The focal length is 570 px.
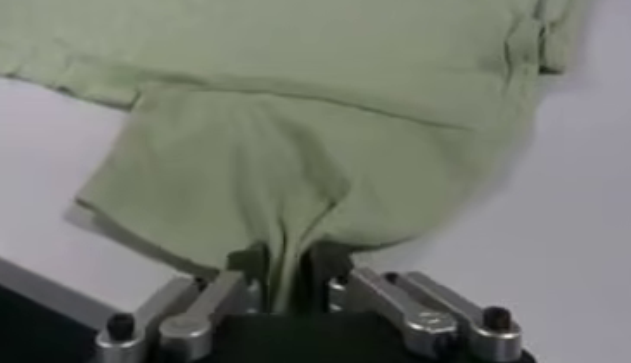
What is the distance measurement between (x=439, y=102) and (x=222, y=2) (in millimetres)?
208

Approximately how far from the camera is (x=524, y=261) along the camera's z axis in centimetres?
25.8

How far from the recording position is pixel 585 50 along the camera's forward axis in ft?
1.281

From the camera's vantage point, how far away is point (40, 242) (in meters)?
0.266

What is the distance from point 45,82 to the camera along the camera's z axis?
36.3cm

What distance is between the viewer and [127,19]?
42.1 cm

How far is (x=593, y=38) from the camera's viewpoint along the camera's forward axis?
40.2 centimetres

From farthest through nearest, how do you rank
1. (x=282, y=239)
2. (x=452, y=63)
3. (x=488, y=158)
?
1. (x=452, y=63)
2. (x=488, y=158)
3. (x=282, y=239)

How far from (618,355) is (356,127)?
157 millimetres

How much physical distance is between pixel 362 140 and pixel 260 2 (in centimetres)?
19.7

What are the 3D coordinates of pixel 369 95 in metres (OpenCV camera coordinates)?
(0.031, -0.050, 0.335)

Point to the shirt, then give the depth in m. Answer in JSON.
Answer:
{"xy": [270, 7], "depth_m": 0.436}

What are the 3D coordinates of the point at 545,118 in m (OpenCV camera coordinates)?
(0.131, -0.037, 0.335)

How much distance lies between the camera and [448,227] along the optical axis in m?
0.272

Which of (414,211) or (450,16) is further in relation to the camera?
(450,16)

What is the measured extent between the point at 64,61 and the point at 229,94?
5.31 inches

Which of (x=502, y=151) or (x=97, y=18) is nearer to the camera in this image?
(x=502, y=151)

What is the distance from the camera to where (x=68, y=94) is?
1.170ft
